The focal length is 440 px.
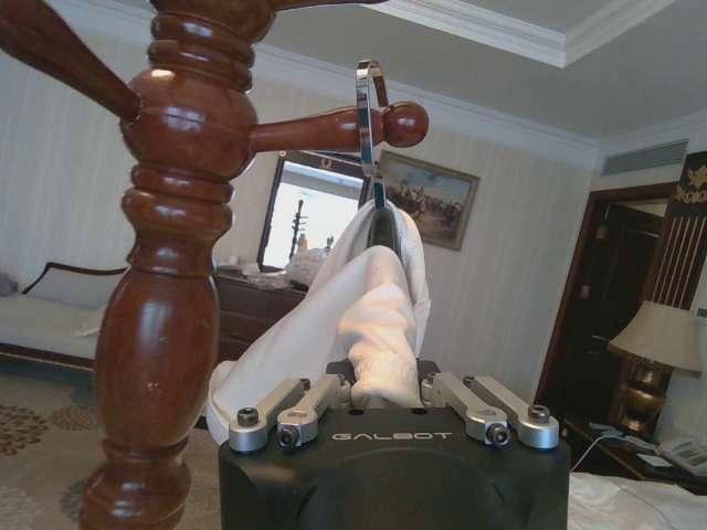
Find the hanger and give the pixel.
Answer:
[366,124]

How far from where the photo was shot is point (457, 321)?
3.56 m

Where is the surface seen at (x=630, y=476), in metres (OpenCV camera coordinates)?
(1.236, 0.926, 1.943)

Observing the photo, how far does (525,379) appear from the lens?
3684mm

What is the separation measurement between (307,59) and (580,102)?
192.0 centimetres

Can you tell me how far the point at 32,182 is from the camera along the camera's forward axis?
121.32 inches

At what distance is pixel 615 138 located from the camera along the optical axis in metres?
3.34

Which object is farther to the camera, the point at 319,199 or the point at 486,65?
the point at 319,199

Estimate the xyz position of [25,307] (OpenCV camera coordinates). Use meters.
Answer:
(-2.163, 0.239, 2.825)

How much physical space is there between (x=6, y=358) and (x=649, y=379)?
13.054 ft

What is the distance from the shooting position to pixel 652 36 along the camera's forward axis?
2009 millimetres

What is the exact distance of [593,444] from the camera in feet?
7.11

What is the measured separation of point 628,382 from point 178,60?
9.279 ft

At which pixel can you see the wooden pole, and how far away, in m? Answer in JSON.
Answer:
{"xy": [167, 276], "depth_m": 0.294}

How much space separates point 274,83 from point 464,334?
8.056 feet

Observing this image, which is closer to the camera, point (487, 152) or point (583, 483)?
point (583, 483)

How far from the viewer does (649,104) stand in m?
2.69

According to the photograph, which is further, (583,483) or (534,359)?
(534,359)

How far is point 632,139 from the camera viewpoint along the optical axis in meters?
3.17
